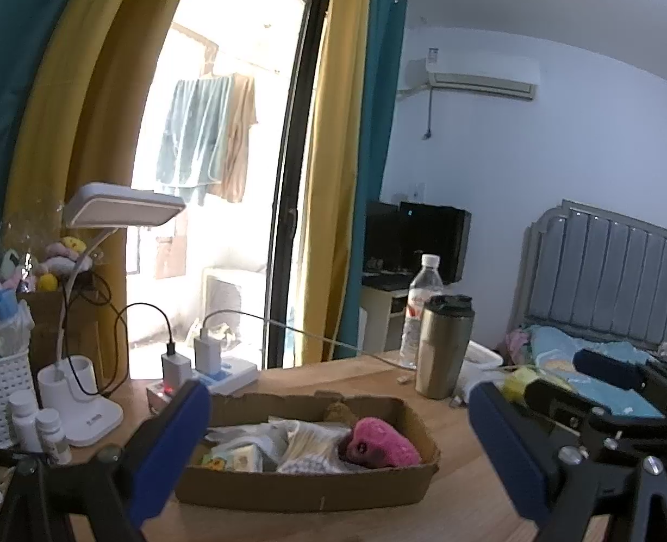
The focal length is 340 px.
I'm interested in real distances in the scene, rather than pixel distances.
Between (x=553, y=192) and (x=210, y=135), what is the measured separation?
2.160 m

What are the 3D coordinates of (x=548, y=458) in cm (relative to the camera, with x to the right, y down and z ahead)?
(5.2, 4.4, 5.9)

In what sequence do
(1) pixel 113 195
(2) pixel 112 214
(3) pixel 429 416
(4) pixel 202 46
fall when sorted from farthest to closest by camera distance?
(4) pixel 202 46
(3) pixel 429 416
(2) pixel 112 214
(1) pixel 113 195

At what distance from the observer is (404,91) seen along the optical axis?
220.2 cm

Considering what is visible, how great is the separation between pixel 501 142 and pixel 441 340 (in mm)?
2070

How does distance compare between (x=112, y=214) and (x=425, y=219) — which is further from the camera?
(x=425, y=219)

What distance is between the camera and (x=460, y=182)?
214.6 cm

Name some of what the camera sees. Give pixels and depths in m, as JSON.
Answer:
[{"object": "pink plush toy", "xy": [382, 446], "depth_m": 0.295}, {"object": "shallow cardboard box", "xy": [303, 492], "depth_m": 0.251}]

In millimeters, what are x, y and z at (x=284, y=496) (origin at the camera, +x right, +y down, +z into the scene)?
(-45, 204, 250)

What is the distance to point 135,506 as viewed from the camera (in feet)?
0.167

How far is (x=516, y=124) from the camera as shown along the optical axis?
1.934 meters

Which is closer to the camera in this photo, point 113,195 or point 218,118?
point 113,195

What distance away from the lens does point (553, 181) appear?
1.863 m

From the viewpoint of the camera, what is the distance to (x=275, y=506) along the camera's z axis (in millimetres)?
256

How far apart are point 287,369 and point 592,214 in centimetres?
223.0

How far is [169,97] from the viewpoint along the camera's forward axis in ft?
5.026

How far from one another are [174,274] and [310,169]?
4.769ft

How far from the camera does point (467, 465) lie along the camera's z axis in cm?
34.7
